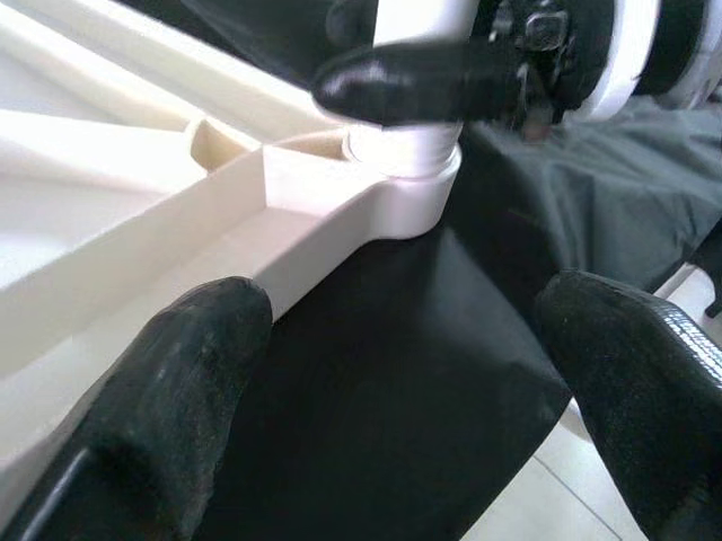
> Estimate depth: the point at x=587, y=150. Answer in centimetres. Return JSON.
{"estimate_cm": 27.2}
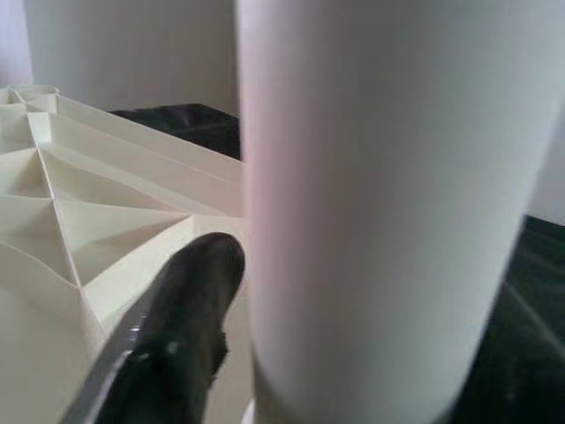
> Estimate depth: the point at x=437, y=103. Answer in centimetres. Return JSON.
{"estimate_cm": 4.4}
